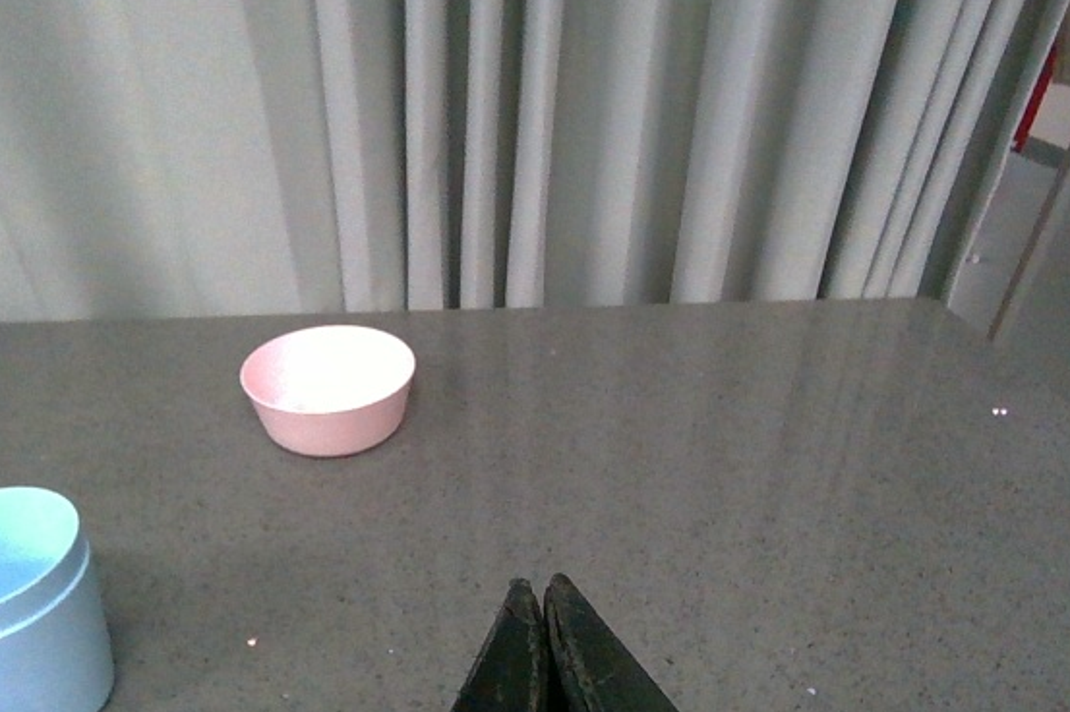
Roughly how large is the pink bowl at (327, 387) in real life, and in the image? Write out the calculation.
Actual size ≈ 11.3 cm
Edge pixels: (244, 390), (409, 390)
Apparent size = 409 - 244 = 165 px
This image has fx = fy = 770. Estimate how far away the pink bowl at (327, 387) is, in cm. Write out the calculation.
Depth = focal length * actual size / apparent size = 770 * 11.3 / 165 = 52.7 cm
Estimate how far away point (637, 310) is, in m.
0.717
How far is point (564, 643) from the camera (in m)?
0.084
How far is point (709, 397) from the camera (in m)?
0.586
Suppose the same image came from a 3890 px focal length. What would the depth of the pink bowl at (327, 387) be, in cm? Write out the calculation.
Depth = focal length * actual size / apparent size = 3890 * 11.3 / 165 = 266.4 cm
